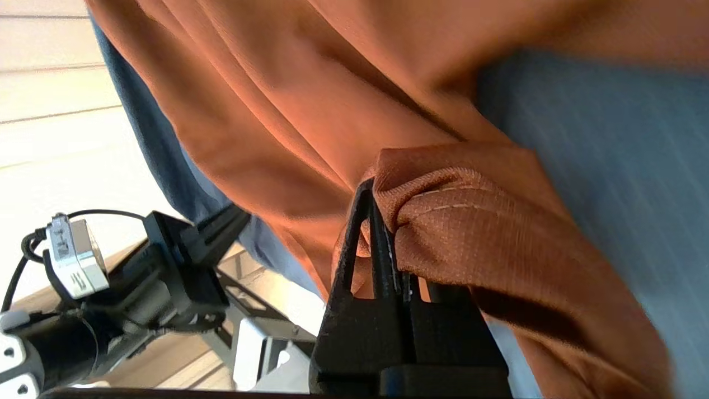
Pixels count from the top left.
Q1. Please compare pixel [62, 104] and pixel [146, 334] and say which is nearer to the camera.
A1. It looks like pixel [146, 334] is nearer.

Q2. Depth estimate for pixel [667, 102], please.
A2. Its depth is about 4.0 inches.

Q3. For this image, determine the depth of pixel [61, 74].
A3. Somewhere near 35.5 inches.

Q4. Check whether the distance from the camera to pixel [148, 145] exceeds 11 inches. (Y/N)
A4. Y

